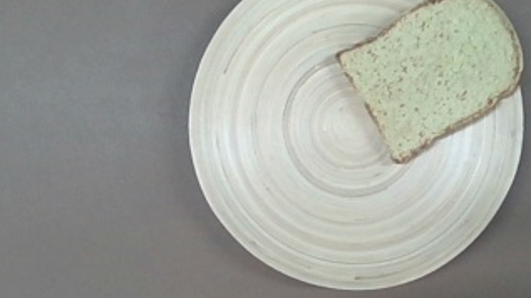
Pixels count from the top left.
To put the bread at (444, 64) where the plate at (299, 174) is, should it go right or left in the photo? Left
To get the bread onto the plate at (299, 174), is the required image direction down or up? Down
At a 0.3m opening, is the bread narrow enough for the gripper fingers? Yes
